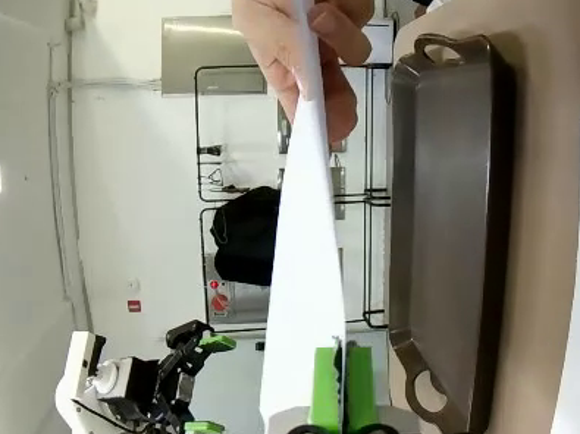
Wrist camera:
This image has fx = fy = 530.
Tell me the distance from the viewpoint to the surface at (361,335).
4.56 m

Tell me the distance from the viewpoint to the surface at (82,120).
4.16 m

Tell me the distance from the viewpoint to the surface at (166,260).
4.42 m

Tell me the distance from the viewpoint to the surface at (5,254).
3.11 m

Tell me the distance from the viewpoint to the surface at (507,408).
0.41 m

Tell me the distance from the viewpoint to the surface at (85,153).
4.21 m

